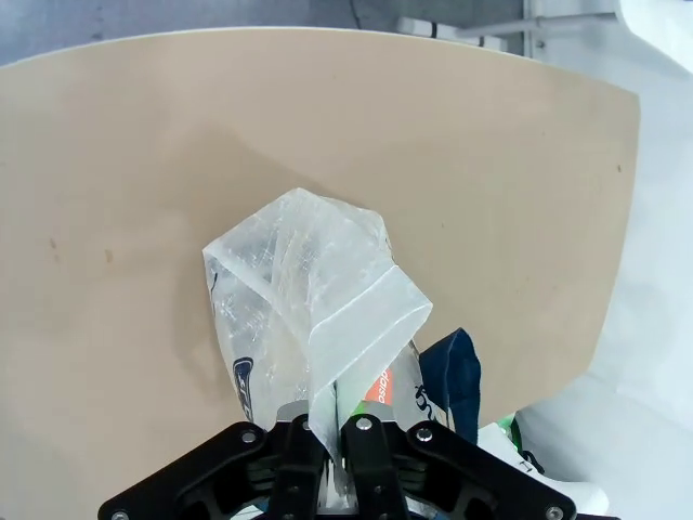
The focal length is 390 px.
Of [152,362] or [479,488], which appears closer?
[479,488]

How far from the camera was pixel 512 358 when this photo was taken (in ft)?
1.950

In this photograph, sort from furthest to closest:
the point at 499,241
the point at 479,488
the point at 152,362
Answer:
the point at 499,241 > the point at 152,362 > the point at 479,488

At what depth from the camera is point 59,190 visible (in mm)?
269

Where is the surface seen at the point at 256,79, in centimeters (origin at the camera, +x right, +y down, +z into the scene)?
(-7.0, -16.2, 30.6)

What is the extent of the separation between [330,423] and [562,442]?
1929 millimetres

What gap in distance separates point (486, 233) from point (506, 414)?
15.26 inches

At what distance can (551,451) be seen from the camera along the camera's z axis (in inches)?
62.24

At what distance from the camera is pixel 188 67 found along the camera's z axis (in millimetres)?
281

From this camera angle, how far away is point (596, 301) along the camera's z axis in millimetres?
665

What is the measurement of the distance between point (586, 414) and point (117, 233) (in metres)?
1.786

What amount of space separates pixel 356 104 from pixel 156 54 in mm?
188

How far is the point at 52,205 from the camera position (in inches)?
10.66

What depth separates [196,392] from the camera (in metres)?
0.385

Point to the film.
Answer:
(309,304)

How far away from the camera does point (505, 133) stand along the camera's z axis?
435 mm

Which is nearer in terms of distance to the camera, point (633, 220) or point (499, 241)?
point (499, 241)

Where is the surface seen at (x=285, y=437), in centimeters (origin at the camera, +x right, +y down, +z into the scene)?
(-1.4, 4.6, 9.9)
